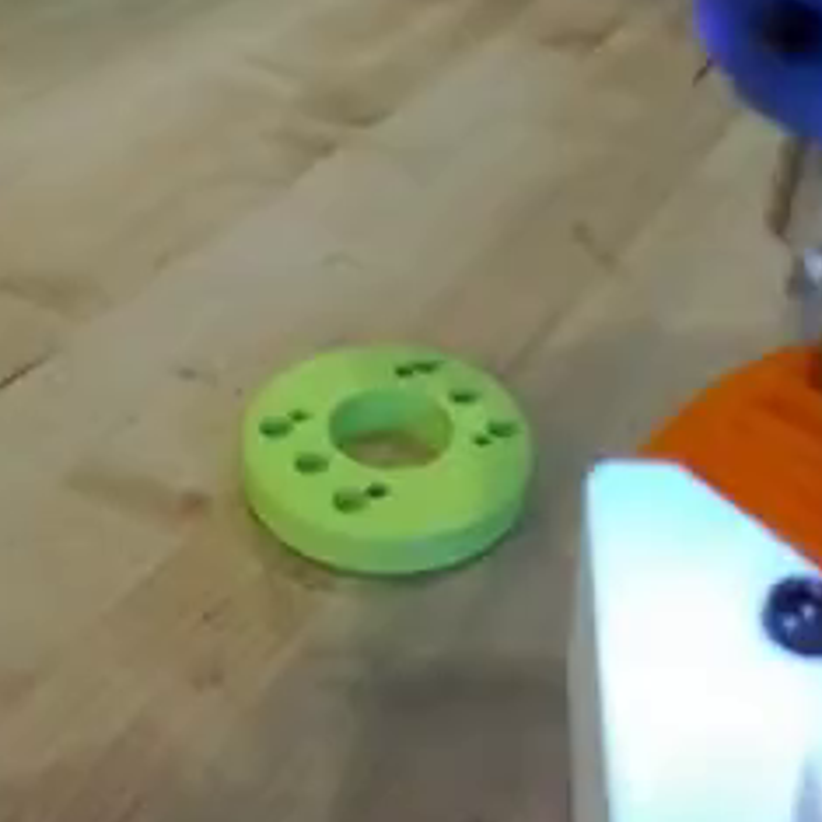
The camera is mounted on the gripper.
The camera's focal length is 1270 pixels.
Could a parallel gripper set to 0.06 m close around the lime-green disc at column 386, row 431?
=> no
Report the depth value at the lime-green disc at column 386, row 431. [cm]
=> ~41.9 cm
